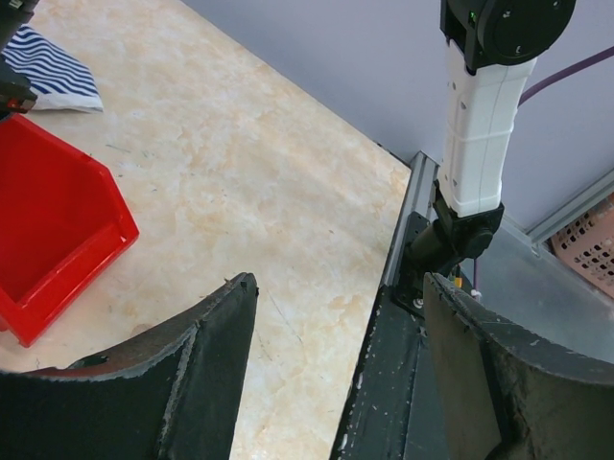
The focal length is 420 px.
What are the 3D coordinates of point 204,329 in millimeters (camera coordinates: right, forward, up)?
(-23, 96, -23)

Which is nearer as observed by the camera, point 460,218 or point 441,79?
point 460,218

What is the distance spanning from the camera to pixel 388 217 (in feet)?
2.052

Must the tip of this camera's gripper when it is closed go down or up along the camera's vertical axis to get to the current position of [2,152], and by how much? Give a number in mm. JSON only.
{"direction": "up", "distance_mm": 79}

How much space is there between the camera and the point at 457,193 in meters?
0.434

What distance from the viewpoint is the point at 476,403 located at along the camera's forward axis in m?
0.090

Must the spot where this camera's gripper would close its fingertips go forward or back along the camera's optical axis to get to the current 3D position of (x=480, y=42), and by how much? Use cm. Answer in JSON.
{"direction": "forward", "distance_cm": 13.6}

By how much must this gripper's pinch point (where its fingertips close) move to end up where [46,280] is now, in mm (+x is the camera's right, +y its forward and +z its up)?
(-183, 137, -14)

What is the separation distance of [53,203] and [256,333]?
0.202 meters

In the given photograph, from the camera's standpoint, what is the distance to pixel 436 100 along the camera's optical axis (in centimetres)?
74.6

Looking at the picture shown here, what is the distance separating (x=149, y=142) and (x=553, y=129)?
0.666m

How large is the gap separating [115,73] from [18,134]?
0.239 m

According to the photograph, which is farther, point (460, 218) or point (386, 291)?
point (386, 291)

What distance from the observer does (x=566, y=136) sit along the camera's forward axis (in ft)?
2.325

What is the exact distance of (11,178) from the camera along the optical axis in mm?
344

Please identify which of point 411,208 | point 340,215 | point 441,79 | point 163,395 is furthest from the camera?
point 441,79

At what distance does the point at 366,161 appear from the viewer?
0.695 meters

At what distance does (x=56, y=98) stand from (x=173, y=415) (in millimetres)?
450

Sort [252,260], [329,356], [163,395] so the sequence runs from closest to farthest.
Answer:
[163,395] < [329,356] < [252,260]

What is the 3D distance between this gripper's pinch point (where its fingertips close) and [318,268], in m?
0.338

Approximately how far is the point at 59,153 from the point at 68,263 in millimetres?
83

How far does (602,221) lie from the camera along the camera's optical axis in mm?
753

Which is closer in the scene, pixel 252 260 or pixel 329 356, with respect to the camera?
pixel 329 356

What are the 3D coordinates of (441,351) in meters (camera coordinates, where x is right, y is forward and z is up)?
(0.040, 0.119, -0.036)

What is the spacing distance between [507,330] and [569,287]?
84.3 centimetres

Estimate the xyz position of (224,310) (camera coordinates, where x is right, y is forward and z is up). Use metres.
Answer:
(-0.022, 0.111, -0.021)

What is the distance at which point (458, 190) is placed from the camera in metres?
0.429
